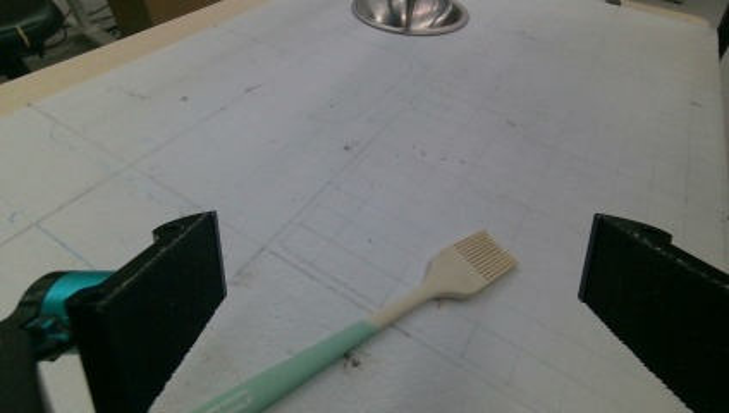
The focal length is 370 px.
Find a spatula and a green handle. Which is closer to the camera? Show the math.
Spatula: pixel (471, 262), depth ~ 21.5 cm
Green handle: pixel (257, 393), depth ~ 16.8 cm
Compare the depths: 16.8 < 21.5
Closer: green handle
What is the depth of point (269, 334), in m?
0.19
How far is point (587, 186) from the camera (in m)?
0.27
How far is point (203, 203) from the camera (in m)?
0.24
